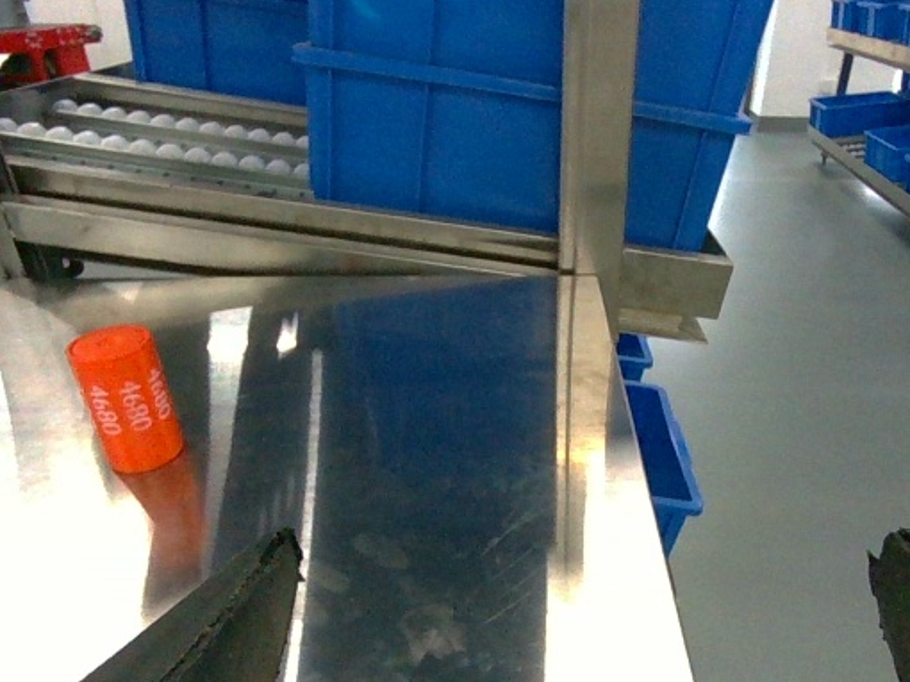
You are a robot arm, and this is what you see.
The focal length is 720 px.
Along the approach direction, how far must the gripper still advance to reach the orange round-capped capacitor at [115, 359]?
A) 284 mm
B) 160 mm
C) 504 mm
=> A)
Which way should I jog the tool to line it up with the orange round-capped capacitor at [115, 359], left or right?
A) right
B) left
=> B)
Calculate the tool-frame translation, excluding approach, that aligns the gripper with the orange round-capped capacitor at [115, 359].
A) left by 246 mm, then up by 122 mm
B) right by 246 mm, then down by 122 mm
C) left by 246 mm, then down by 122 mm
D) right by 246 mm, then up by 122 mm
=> C)
